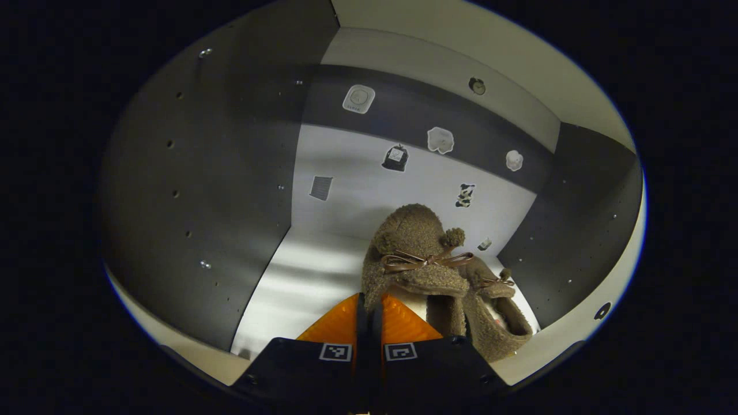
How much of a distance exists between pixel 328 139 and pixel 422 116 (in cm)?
15.1

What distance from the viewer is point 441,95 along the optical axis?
0.723ft

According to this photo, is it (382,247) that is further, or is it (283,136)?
(283,136)

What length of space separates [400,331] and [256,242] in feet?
0.69

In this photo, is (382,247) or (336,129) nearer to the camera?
(382,247)

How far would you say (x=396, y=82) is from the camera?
0.692ft

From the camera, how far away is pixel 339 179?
11.75 inches

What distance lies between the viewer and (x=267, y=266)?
0.25 metres

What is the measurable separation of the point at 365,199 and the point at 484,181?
23.1cm

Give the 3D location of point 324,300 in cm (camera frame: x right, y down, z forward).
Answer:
(-6.1, 14.2, 22.4)

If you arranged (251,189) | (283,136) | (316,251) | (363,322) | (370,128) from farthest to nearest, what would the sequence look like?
(316,251), (370,128), (283,136), (251,189), (363,322)

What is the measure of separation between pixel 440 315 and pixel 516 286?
1.208 ft

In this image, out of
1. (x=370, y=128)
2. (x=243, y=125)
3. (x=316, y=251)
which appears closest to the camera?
(x=243, y=125)

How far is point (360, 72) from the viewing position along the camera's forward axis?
0.20m

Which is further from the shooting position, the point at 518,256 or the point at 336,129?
the point at 518,256

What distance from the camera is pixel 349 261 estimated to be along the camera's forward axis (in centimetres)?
30.6

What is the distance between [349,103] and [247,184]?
19.1 centimetres

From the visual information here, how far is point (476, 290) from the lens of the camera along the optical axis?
0.20 metres

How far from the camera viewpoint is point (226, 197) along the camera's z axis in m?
0.13

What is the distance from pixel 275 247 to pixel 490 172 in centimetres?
42.1

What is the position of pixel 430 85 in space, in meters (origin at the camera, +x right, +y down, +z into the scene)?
(0.096, -0.222, 0.211)

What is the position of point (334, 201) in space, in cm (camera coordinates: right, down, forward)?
(-6.1, -1.9, 32.1)

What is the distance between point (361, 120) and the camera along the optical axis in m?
0.25
